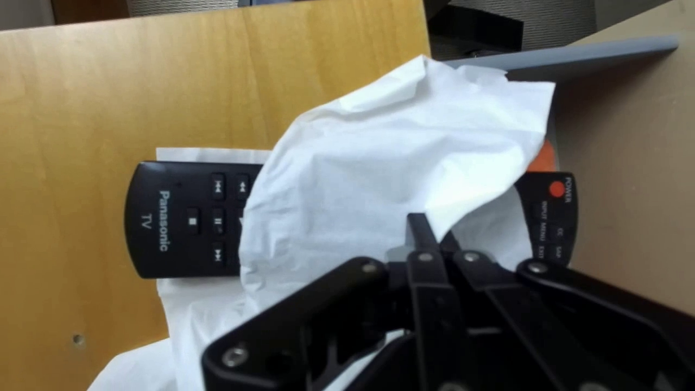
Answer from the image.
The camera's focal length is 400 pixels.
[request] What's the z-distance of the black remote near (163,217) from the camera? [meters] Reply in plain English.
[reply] The estimated depth of the black remote near (163,217) from the camera is 0.169 m.
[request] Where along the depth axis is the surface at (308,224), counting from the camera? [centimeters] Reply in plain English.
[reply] Along the camera's viewing axis, the surface at (308,224) is 16.7 cm out.
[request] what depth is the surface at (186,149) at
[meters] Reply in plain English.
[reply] The distance from the camera to the surface at (186,149) is 0.187 m.
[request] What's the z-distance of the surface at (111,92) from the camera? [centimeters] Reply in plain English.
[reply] The range from the camera to the surface at (111,92) is 18.0 cm.
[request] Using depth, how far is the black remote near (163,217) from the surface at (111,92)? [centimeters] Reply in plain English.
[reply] Going straight from the black remote near (163,217) to the surface at (111,92) covers 6.4 cm.
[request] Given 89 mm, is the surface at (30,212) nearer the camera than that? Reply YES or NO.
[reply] NO
